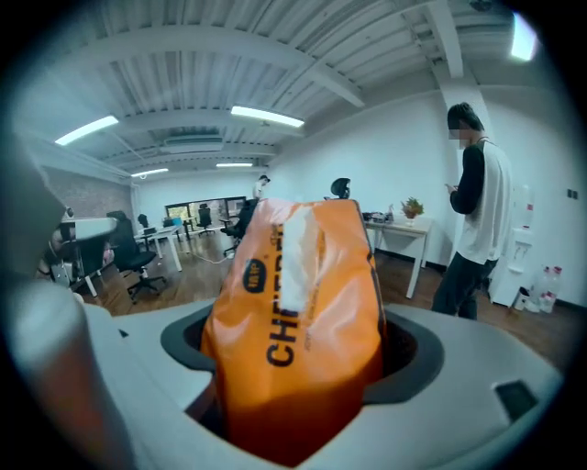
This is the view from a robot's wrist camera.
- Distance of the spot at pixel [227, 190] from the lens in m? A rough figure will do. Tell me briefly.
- Depth: 4.8 metres.
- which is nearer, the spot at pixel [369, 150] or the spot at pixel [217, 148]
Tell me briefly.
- The spot at pixel [369, 150] is nearer the lens.
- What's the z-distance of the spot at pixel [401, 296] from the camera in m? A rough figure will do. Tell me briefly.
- 1.2 metres from the camera.
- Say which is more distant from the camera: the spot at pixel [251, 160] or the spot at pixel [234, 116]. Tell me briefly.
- Probably the spot at pixel [251, 160].
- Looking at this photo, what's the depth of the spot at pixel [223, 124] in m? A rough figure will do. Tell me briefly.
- 2.1 metres or so.
